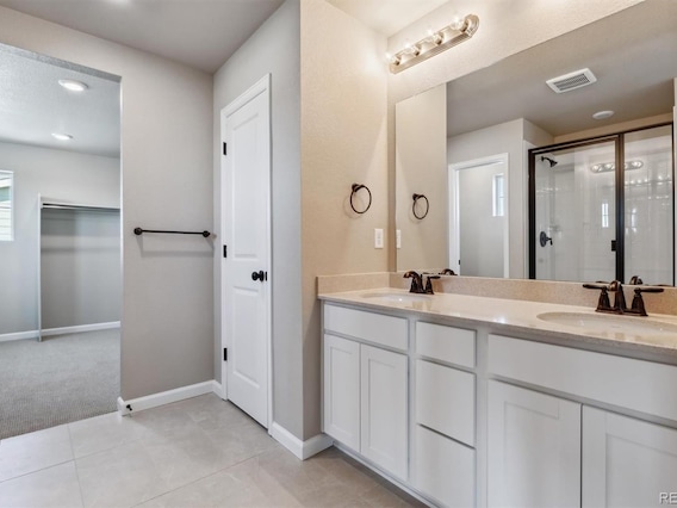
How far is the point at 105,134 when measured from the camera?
168 inches

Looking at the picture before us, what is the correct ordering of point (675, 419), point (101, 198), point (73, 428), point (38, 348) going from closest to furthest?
point (675, 419) → point (73, 428) → point (38, 348) → point (101, 198)

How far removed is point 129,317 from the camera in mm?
2553

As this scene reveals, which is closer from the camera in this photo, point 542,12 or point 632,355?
point 632,355

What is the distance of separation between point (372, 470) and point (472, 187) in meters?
1.57

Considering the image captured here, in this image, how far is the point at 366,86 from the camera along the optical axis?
2.24 metres

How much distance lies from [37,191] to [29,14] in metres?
3.38

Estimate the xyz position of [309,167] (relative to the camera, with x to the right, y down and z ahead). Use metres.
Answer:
(-0.15, -0.47, 1.96)

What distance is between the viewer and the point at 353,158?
216cm

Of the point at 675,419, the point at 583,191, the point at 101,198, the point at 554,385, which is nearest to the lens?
the point at 675,419

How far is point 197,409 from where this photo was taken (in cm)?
260

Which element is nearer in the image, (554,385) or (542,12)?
(554,385)

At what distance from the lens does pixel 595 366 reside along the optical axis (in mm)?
1011

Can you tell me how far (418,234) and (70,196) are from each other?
498 cm

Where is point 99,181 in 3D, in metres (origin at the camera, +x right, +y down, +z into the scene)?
(-3.35, -1.02, 5.24)

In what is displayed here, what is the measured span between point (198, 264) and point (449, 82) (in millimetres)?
2197

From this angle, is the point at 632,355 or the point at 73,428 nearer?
the point at 632,355

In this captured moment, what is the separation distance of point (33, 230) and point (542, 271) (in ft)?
19.0

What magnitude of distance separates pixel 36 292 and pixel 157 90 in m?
3.76

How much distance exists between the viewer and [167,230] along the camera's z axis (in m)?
2.72

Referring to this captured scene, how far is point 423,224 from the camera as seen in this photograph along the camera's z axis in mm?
2213

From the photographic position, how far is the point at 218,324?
9.41 ft

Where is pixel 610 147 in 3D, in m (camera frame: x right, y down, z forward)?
(1.16, -0.45, 1.47)
